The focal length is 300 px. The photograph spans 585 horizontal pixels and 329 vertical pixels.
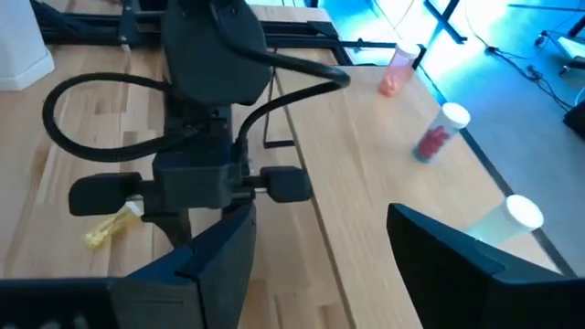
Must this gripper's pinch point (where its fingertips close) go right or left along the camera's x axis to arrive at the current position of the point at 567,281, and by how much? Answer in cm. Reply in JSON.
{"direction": "right", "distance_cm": 2.9}

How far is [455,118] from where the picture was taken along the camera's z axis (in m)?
0.26

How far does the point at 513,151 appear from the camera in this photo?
6.130 ft

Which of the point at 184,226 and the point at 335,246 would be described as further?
the point at 184,226

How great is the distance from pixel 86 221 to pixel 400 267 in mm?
385

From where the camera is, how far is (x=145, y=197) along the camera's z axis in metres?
0.24

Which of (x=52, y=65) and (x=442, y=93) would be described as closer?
(x=52, y=65)

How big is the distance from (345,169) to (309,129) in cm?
5.7

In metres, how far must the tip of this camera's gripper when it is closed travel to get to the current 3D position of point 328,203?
0.15

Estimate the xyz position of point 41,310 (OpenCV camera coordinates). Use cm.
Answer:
(-3.1, 1.8, 3.6)

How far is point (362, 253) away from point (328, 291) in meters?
0.14

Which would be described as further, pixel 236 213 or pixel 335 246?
pixel 335 246

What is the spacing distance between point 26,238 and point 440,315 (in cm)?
42.6

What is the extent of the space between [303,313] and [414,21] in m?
2.99

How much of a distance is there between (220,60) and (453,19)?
3333 millimetres

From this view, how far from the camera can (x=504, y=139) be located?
192.0cm

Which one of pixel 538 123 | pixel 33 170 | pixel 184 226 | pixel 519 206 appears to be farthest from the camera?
pixel 538 123

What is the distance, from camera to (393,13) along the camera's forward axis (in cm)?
272.1

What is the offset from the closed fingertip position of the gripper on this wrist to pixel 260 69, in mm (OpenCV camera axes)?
(-35, -77, 75)

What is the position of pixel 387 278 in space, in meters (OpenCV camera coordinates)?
(0.067, 0.087, 0.225)

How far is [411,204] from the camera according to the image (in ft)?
0.89

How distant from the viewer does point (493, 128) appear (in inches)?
77.67

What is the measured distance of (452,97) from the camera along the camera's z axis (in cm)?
210.6

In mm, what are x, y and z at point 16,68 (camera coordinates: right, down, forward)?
(-410, -140, 427)

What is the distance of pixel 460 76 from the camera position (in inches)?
90.33

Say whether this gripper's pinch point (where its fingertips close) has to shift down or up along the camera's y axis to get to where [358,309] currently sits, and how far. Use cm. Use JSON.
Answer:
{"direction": "down", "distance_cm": 8.4}

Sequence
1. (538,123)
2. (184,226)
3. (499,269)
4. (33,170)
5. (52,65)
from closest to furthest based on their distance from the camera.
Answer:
1. (499,269)
2. (184,226)
3. (33,170)
4. (52,65)
5. (538,123)
